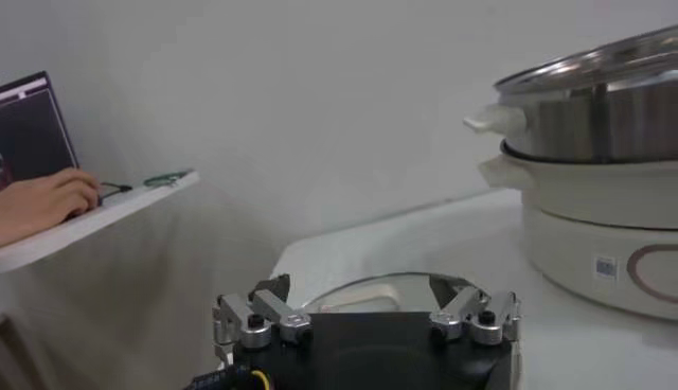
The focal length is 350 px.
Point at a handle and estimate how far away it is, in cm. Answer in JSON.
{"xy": [500, 120], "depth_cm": 33.4}
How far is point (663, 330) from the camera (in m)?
0.285
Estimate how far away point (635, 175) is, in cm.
25.8
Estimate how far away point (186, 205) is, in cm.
77.0
